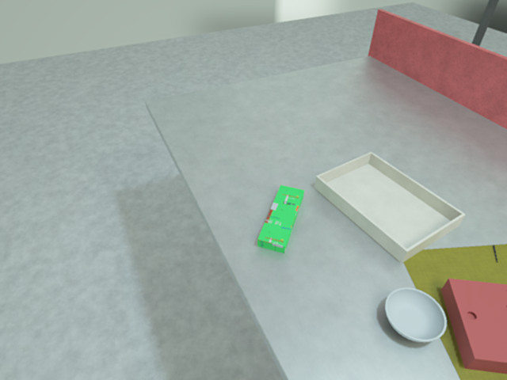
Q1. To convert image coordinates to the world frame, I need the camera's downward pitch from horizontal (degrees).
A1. 42

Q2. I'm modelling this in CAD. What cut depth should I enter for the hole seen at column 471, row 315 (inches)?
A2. 0.3

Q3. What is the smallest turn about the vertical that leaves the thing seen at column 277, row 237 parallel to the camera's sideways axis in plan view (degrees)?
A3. 71

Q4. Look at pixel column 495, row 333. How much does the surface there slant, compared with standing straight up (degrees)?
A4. 90

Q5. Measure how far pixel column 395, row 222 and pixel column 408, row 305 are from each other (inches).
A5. 9.3

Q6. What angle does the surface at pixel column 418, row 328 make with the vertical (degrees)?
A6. 90

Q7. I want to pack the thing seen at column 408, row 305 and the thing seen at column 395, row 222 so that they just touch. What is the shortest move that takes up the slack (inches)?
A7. 3.5

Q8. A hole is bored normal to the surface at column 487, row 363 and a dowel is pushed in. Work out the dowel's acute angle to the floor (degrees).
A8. 2

